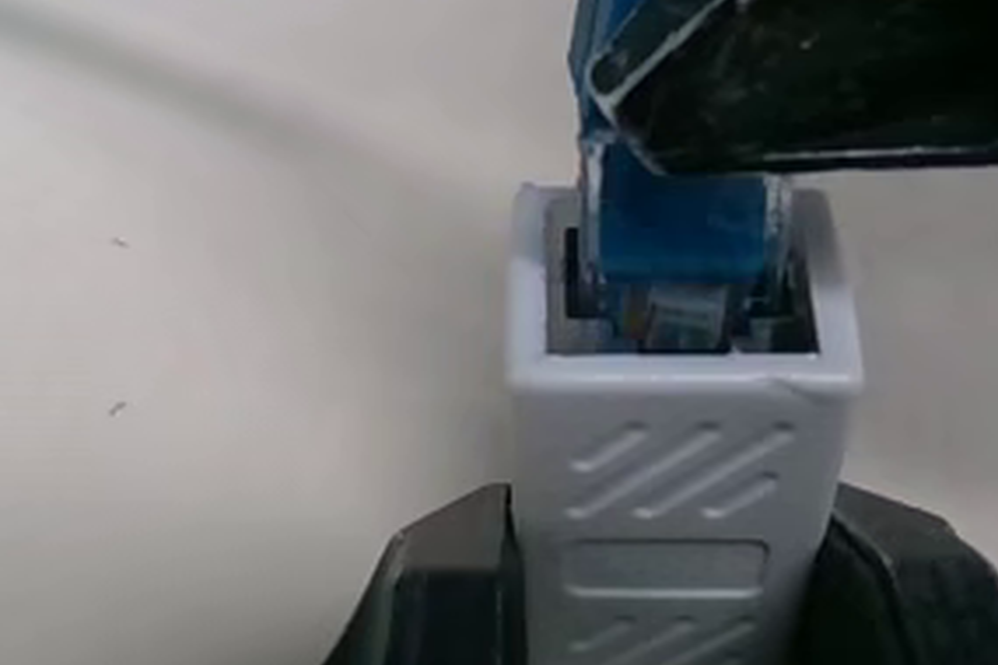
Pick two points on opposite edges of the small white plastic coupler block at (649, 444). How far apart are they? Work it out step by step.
Actual size ≈ 1.9 cm
Endpoints: (516, 444), (842, 444)
Apparent size = 842 - 516 = 326 px
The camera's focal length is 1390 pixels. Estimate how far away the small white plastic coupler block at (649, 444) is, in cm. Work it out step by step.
Depth = focal length · actual size / apparent size = 1390 · 1.9 / 326 = 8.1 cm
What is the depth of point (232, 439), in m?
0.113
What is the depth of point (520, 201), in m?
0.089
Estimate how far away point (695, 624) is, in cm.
9.1
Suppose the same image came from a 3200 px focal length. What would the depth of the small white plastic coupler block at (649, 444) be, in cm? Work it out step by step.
Depth = focal length · actual size / apparent size = 3200 · 1.9 / 326 = 18.7 cm
